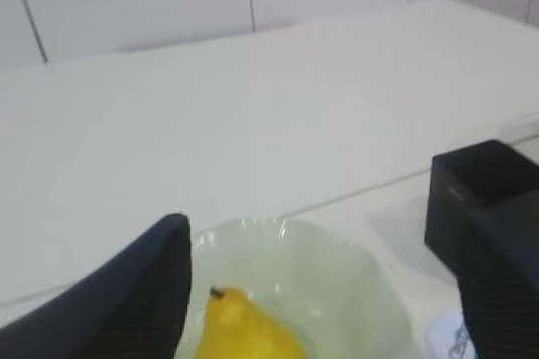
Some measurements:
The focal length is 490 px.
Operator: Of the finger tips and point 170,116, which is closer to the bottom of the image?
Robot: The finger tips.
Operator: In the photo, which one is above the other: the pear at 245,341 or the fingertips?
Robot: The fingertips.
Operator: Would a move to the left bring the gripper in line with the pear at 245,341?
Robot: Yes.
